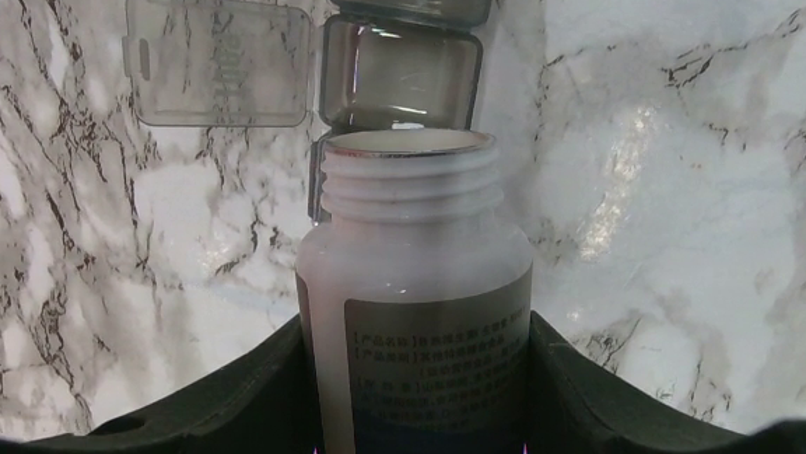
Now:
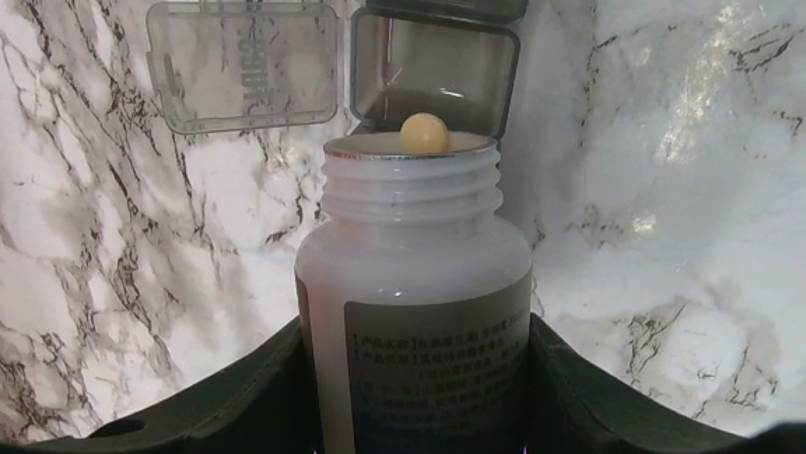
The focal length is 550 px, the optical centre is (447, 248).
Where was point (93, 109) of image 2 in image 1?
[36, 133]
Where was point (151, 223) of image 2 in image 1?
[88, 258]
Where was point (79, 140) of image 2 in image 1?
[15, 167]
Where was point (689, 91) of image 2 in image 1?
[629, 105]
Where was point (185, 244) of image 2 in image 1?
[124, 281]
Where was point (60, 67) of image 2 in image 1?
[5, 89]
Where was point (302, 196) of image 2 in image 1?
[258, 222]
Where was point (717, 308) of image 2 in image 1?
[669, 321]
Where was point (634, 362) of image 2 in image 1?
hidden
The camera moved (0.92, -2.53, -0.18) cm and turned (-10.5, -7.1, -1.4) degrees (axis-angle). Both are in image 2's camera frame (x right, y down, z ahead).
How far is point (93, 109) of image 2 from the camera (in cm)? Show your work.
Same point in image 1: (36, 133)
Lens distortion: small
Without the rotation = (36, 133) rotated by (10.5, 7.1, 1.4) degrees = (119, 27)
Parallax in y = 27 - 109 = -82 px
Pixels from centre = 27 - 248 = -221 px
Depth = (focal length × move down - pixels from centre × move ahead) / parallax = (550 × (-2.53) - (-221) × (-0.18)) / (-82) = (-1391.5 - 39.78) / (-82) = -1431.28 / (-82) = 17.5 cm
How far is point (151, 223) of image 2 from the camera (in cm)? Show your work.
Same point in image 1: (88, 258)
Lens distortion: small
Without the rotation = (88, 258) rotated by (10.5, 7.1, 1.4) degrees = (175, 152)
Parallax in y = 152 - 223 = -71 px
Pixels from centre = 152 - 248 = -96 px
Depth = (focal length × move down - pixels from centre × move ahead) / parallax = (550 × (-2.53) - (-96) × (-0.18)) / (-71) = (-1391.5 - 17.28) / (-71) = -1408.78 / (-71) = 19.8 cm
